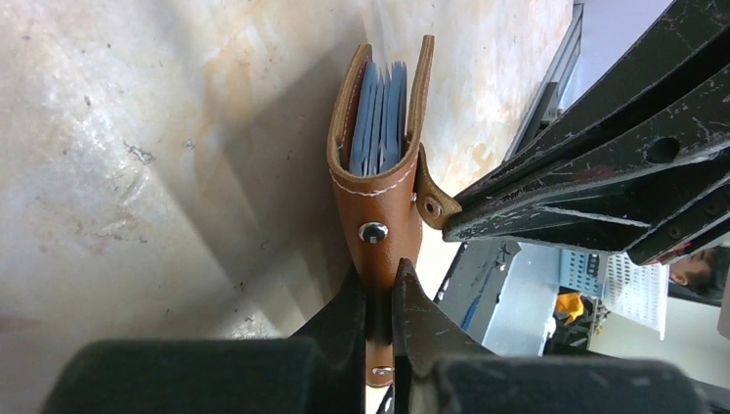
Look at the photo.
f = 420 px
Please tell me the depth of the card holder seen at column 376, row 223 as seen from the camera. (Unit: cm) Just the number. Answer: 9.8
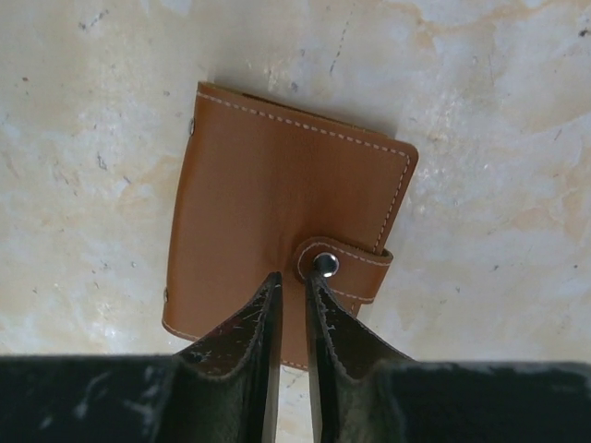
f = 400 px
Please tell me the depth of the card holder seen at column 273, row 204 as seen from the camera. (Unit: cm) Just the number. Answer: 14.8
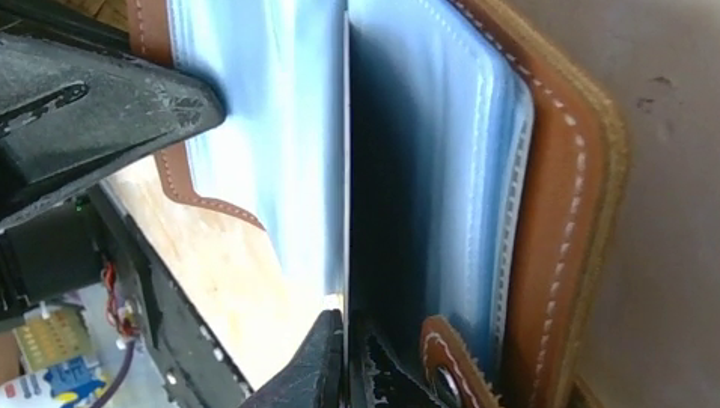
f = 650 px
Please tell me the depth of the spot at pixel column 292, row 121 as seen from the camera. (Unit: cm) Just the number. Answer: 14.9
